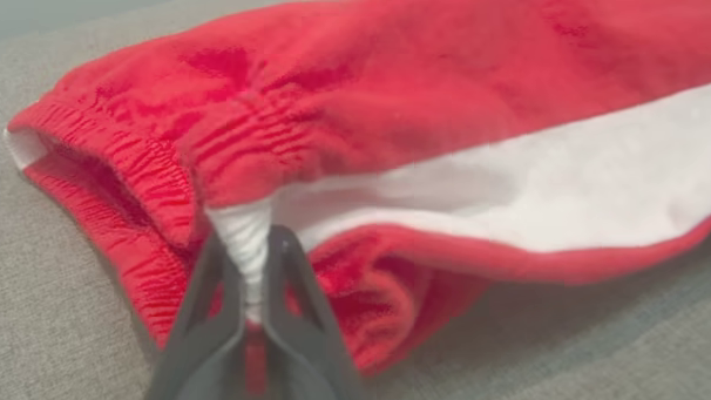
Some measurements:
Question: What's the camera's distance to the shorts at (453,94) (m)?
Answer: 0.139 m

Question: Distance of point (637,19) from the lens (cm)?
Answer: 16.7 cm

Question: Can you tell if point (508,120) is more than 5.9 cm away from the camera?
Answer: yes

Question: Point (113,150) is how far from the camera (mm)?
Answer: 166 mm

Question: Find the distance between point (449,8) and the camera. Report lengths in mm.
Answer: 145 mm

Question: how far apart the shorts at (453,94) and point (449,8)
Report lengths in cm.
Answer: 2.3 cm

